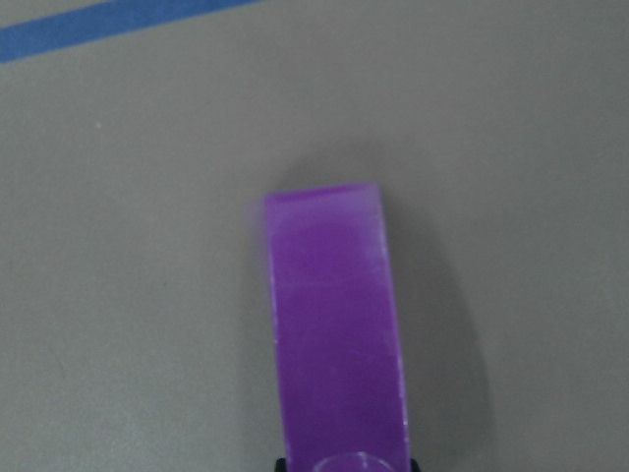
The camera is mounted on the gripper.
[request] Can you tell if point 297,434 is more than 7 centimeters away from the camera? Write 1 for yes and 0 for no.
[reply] 1
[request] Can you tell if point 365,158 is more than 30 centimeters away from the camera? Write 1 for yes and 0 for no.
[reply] 0
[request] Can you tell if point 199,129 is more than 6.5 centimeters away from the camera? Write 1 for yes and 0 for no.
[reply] 1
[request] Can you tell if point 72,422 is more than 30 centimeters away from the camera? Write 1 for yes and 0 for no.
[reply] 0
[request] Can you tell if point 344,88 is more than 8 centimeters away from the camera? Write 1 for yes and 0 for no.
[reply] 1
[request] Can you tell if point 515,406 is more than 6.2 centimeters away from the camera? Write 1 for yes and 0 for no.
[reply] 1
